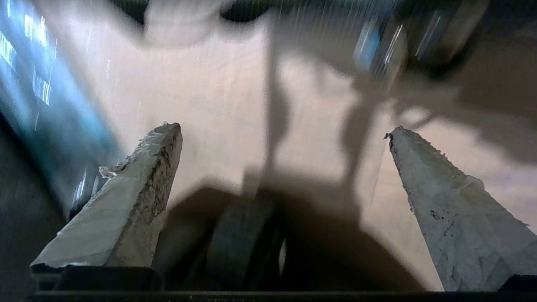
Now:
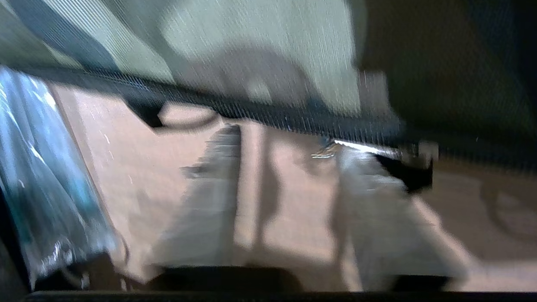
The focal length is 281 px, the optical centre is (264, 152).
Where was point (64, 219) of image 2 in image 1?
[83, 151]
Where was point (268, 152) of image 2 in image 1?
[276, 65]
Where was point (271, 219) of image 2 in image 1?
[283, 139]
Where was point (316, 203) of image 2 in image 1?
[328, 118]
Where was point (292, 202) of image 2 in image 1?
[303, 119]
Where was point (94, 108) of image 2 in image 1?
[89, 33]
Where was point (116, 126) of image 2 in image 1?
[115, 51]
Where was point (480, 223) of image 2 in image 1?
[507, 129]
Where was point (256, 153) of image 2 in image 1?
[263, 68]
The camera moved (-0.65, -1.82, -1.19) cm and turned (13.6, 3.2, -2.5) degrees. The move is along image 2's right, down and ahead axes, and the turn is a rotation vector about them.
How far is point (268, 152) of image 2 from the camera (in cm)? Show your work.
Same point in image 1: (276, 65)
Lens distortion: small
Corrected for the turn = (276, 65) rotated by (-13.6, -3.2, 2.5) degrees = (262, 135)
Parallax in y = 135 - 152 = -17 px
Pixels from centre = 135 - 152 = -17 px
Depth = (focal length * move down - pixels from centre * move ahead) / parallax = (281 * (-1.82) - (-17) * (-1.19)) / (-17) = (-511.42 - 20.23) / (-17) = -531.65 / (-17) = 31.3 cm
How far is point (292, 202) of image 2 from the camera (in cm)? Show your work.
Same point in image 1: (303, 119)
Lens distortion: small
Corrected for the turn = (303, 119) rotated by (-13.6, -3.2, 2.5) degrees = (287, 187)
Parallax in y = 187 - 202 = -15 px
Pixels from centre = 187 - 152 = 35 px
Depth = (focal length * move down - pixels from centre * move ahead) / parallax = (281 * (-1.82) - 35 * (-1.19)) / (-15) = (-511.42 - (-41.65)) / (-15) = -469.77 / (-15) = 31.3 cm
